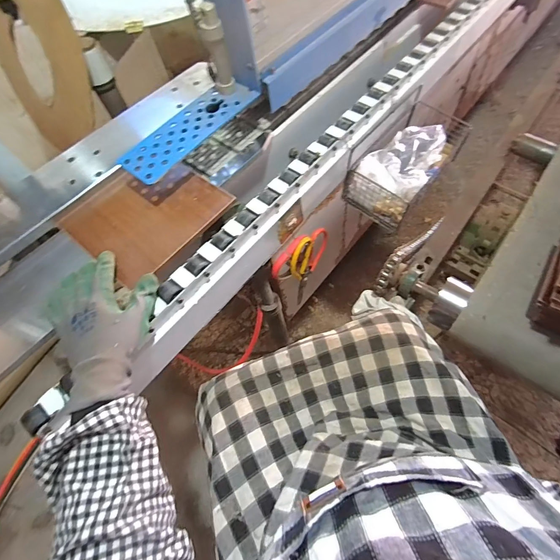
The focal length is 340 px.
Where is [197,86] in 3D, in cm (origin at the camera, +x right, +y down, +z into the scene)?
(-15.0, -35.6, 62.1)

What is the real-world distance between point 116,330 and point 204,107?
357 mm

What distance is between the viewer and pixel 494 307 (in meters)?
0.617

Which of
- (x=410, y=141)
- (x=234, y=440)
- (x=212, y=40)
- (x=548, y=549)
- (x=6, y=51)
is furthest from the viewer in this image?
(x=6, y=51)

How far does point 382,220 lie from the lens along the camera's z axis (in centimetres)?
65.3

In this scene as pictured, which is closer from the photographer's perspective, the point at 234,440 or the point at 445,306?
the point at 234,440

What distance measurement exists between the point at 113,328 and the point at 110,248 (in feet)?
0.469

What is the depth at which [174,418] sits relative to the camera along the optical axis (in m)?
1.205

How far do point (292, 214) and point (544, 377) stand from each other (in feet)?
1.788

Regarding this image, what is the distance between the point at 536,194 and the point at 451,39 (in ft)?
1.286

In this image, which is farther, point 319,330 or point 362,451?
point 319,330

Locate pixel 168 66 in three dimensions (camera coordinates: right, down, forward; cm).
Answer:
(-73.5, -141.7, 223.9)

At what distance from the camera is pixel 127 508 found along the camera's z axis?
314mm

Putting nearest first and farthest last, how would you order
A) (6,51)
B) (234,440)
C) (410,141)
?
(234,440) < (410,141) < (6,51)

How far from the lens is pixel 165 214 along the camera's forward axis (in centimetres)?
50.3

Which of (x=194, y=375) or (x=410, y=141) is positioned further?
(x=194, y=375)

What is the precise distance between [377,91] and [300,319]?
0.934m

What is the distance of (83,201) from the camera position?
53.2 centimetres

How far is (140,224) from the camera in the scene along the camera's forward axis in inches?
19.62

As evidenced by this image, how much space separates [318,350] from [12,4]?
44.59 inches

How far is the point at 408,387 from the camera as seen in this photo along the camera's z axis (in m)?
0.535

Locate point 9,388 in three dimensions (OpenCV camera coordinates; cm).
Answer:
(-109.8, 44.2, 146.7)

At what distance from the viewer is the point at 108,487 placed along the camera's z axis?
1.056 ft
